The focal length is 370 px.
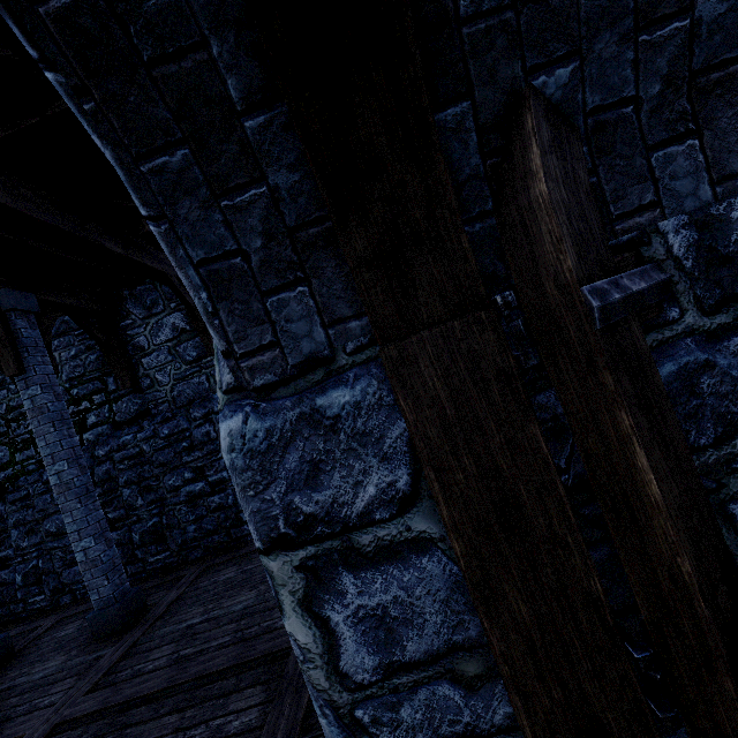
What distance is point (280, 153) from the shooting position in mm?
1134

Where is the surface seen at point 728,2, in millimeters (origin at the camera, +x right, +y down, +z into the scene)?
(1056, -1076, 1085)

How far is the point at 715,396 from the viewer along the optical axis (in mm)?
1210

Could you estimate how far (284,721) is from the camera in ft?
9.08

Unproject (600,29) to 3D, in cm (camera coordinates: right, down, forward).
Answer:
(68, -100, 108)

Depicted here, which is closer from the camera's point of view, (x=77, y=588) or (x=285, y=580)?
(x=285, y=580)

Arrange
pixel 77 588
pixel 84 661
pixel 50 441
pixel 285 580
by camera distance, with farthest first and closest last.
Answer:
pixel 77 588
pixel 50 441
pixel 84 661
pixel 285 580

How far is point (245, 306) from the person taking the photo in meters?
1.28

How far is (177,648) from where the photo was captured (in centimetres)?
441

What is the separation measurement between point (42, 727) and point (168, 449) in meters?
4.42

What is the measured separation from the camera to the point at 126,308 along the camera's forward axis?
8109 millimetres

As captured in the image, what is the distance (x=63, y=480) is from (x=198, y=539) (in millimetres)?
2844

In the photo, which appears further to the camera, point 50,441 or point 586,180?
point 50,441

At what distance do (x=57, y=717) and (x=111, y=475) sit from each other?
4.74 m

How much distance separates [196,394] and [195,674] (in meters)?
5.34

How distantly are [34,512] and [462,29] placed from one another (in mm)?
11094

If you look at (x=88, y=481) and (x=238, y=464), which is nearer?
(x=238, y=464)

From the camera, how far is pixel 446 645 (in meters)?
1.27

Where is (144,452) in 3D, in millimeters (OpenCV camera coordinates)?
(-4699, 1751, 7730)

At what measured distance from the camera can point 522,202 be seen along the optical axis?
44.1 inches

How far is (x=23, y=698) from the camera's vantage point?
4.61m

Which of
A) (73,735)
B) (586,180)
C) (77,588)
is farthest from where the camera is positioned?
(77,588)

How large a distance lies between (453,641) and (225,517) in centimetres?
723
